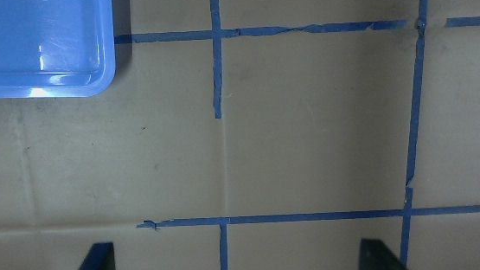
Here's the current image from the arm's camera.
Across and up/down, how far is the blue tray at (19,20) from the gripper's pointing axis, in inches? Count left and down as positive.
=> 9.0, -4.8
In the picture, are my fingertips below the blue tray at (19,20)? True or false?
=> true
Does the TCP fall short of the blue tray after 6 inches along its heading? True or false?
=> true
